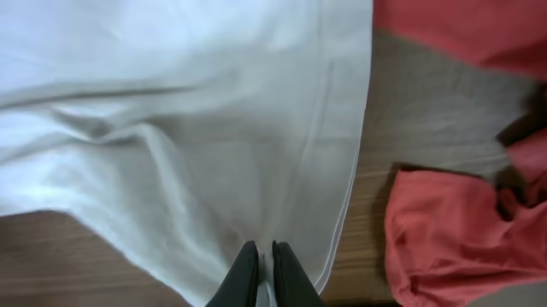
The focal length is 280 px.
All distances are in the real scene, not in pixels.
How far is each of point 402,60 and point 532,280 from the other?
243mm

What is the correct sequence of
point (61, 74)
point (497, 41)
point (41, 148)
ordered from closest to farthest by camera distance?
point (497, 41)
point (61, 74)
point (41, 148)

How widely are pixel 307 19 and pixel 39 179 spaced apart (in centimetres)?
26.2

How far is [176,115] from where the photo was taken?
20.6 cm

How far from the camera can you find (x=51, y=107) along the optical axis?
20.9 centimetres

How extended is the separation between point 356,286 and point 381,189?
0.523 ft

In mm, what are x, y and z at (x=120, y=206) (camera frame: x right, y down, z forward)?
(-135, 49, 248)

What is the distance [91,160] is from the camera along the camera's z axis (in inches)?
9.01

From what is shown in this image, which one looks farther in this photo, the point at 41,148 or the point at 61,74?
the point at 41,148

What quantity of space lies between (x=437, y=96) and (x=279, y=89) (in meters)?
0.104

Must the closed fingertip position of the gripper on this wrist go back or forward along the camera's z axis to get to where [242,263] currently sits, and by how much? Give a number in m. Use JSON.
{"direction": "back", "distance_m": 0.021}

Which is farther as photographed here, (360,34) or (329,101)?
(329,101)

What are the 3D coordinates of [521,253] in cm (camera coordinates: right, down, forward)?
(22.4, 9.0, 24.5)

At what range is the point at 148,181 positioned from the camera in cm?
23.3

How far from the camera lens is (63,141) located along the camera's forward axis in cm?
22.4

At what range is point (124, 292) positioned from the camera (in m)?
0.362

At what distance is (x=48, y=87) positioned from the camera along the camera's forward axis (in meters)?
0.200

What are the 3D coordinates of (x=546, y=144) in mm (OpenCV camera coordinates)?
(186, -5, 186)

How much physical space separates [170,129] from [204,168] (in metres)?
0.041

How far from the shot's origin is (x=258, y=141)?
0.692ft

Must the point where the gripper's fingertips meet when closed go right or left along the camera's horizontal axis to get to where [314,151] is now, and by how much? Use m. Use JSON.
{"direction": "right", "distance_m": 0.034}

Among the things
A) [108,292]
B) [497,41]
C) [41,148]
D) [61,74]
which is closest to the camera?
[497,41]

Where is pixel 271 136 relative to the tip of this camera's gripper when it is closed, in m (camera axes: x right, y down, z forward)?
(0.001, -0.047, 0.113)

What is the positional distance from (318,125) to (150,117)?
0.410 ft

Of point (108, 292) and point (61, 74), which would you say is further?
point (108, 292)

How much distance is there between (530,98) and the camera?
0.179m

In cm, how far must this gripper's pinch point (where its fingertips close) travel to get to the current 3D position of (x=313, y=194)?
14.3
